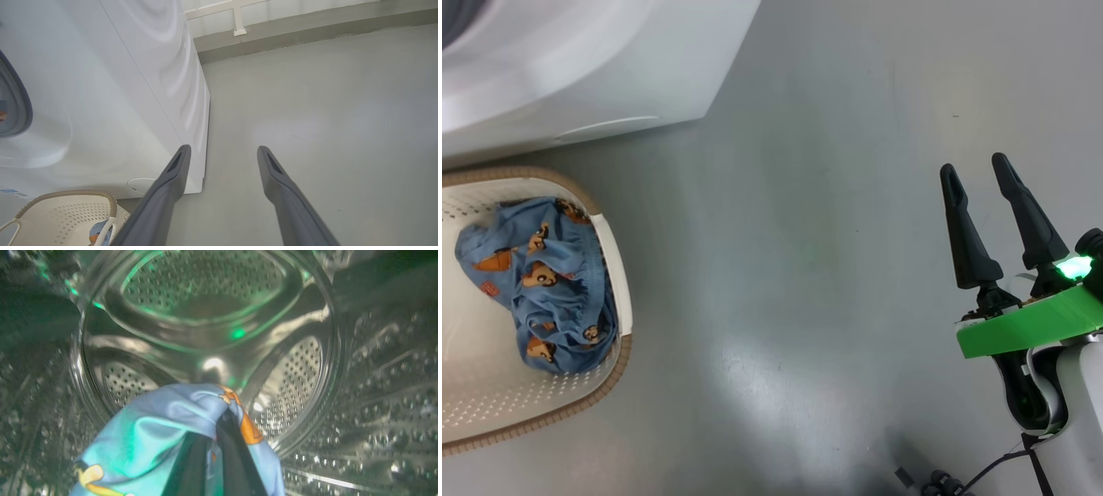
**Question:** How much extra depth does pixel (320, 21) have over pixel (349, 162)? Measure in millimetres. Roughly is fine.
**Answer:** 303

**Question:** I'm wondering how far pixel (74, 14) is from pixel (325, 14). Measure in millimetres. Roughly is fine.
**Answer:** 854

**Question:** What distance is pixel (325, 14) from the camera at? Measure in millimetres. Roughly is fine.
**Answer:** 667

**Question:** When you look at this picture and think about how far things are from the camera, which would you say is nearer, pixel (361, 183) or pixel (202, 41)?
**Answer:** pixel (361, 183)

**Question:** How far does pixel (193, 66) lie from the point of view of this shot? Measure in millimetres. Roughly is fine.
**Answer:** 410

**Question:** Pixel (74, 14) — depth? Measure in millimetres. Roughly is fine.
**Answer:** 119

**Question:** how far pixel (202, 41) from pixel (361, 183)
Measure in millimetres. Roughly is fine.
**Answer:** 725

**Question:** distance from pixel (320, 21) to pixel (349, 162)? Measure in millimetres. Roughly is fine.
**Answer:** 584

